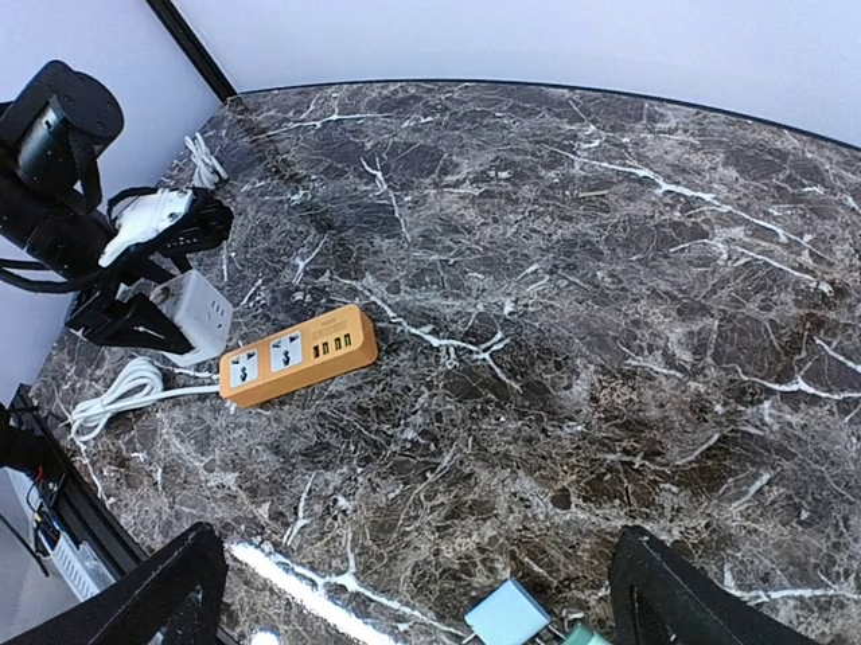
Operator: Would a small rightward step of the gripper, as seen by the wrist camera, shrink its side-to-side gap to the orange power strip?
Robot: no
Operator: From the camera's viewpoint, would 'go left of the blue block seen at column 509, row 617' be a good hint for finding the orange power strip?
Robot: yes
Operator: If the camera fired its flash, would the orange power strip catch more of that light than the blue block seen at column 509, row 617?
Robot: no
